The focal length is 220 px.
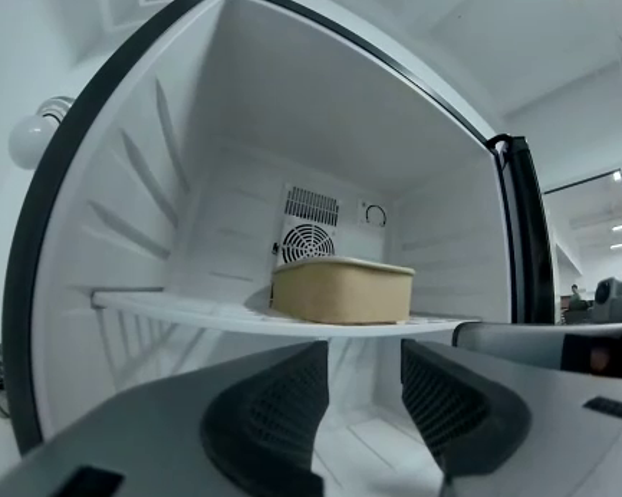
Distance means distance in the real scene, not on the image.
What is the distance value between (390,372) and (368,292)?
253mm

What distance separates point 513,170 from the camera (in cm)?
20.7

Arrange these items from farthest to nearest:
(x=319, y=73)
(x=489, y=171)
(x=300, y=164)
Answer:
(x=300, y=164)
(x=489, y=171)
(x=319, y=73)

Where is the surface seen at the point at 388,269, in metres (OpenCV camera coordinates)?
(0.061, 0.017, 0.164)

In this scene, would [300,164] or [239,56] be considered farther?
[300,164]

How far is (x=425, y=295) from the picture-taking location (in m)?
0.303

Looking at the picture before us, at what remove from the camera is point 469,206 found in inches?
9.95

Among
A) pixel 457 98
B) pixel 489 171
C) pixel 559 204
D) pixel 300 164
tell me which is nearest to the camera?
pixel 489 171

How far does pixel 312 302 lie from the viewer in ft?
0.532

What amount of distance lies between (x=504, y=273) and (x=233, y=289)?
345 mm

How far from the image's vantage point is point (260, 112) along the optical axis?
0.244m

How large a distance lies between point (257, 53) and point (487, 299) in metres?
0.375

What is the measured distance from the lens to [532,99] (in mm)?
1283

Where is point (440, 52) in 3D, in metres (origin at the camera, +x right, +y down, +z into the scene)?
(1.015, -1.707, 1.230)

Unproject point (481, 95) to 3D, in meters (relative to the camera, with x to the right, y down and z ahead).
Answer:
(1.603, -1.533, 1.415)

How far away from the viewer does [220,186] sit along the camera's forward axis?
0.295 metres

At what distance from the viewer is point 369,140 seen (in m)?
0.260

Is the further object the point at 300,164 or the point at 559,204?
the point at 559,204

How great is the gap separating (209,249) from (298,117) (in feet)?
0.656

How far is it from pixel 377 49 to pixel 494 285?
0.301 metres

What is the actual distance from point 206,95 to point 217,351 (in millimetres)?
291

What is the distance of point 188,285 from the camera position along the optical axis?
0.266 m

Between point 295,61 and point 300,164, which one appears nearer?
point 295,61
